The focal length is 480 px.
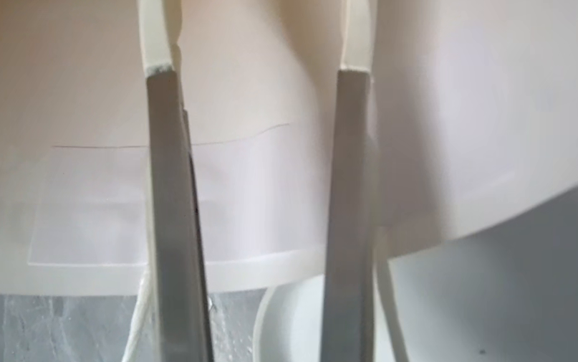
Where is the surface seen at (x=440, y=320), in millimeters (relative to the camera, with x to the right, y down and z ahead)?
(50, 43, 165)

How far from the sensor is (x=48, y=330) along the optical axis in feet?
0.739

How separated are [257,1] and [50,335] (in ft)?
0.583

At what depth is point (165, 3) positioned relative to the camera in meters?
0.102

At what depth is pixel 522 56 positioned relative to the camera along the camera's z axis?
92 mm

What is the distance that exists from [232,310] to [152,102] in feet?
0.390

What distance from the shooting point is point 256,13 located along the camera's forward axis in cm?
14.1

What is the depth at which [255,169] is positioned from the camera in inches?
5.09

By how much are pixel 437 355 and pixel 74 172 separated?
0.127 meters

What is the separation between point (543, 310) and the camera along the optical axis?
15.6cm

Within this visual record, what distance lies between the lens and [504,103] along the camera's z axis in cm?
9.4

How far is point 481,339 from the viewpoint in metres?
0.161

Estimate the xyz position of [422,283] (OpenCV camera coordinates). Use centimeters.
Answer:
(4.5, 3.2, 16.8)

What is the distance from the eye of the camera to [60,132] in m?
0.140

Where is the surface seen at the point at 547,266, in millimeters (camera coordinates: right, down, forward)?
(80, 25, 157)
